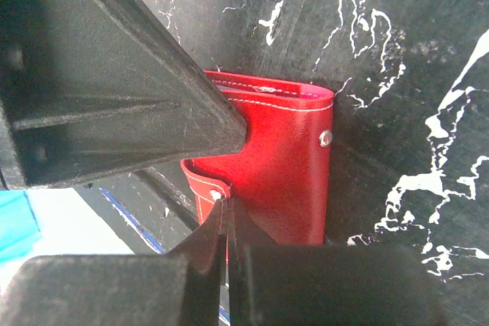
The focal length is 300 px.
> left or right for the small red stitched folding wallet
Right.
